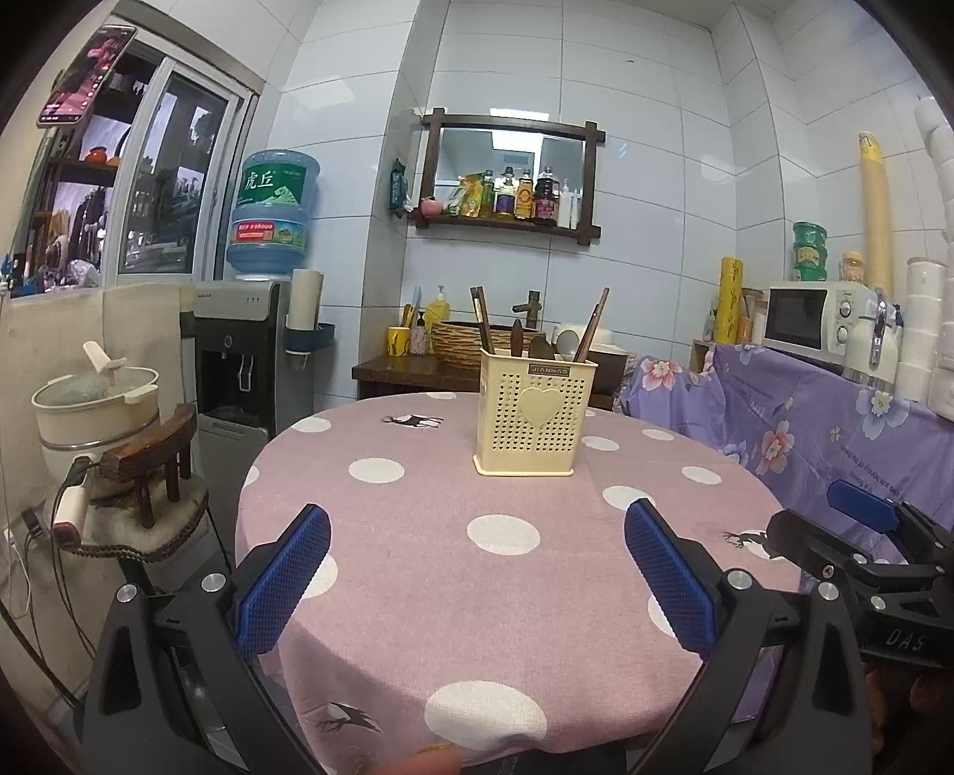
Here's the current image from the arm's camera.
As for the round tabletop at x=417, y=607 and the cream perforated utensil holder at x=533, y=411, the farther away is the cream perforated utensil holder.
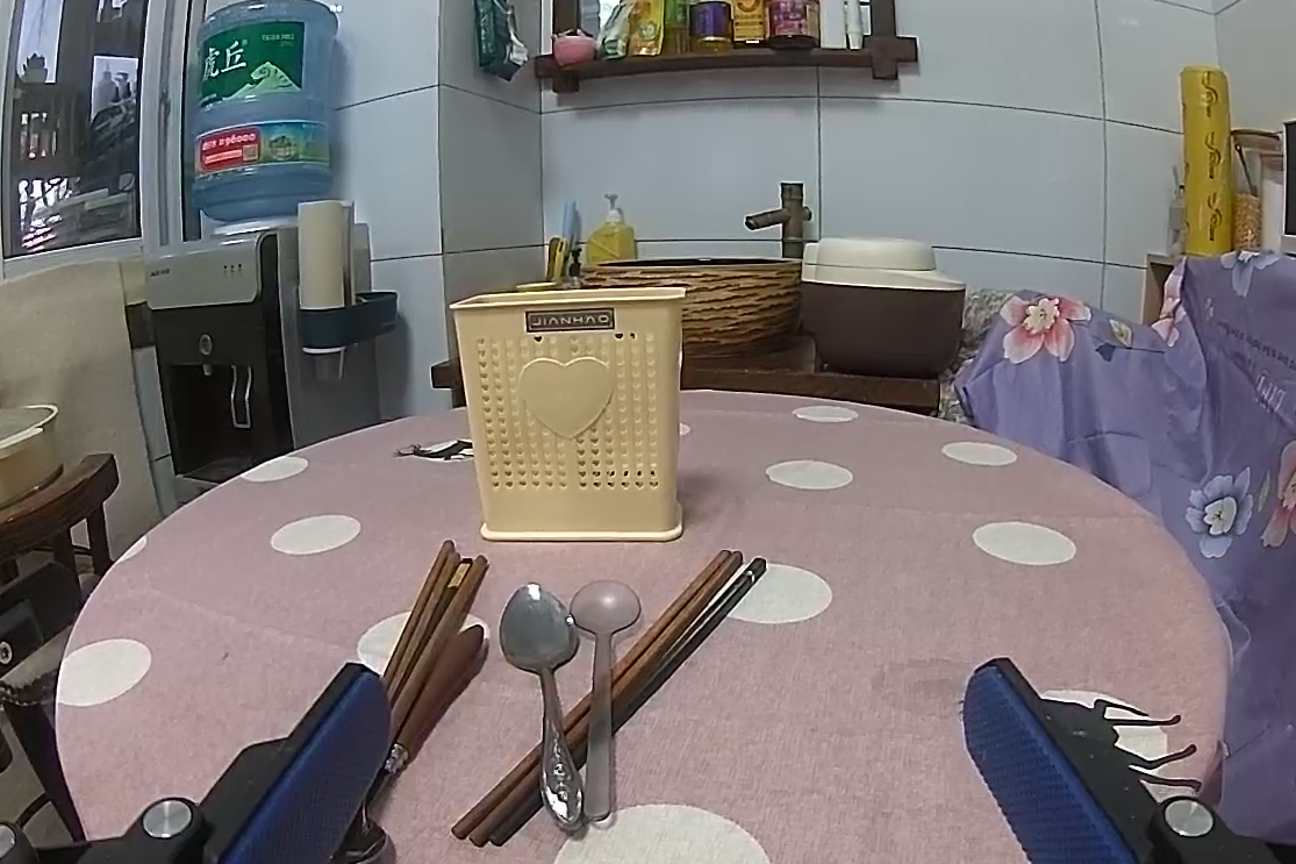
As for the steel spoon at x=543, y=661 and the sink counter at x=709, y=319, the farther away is the sink counter.
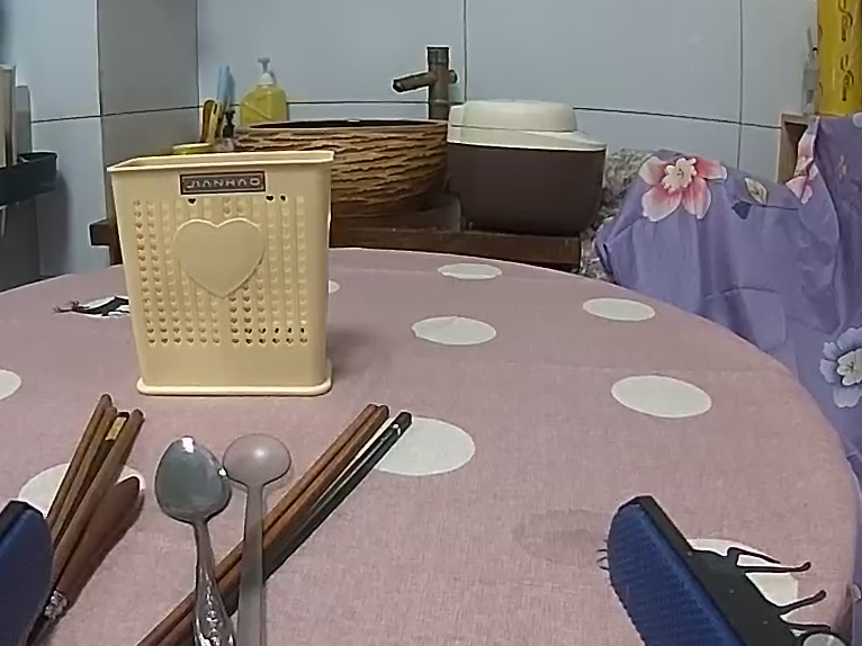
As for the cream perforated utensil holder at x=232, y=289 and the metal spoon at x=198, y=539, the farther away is the cream perforated utensil holder.
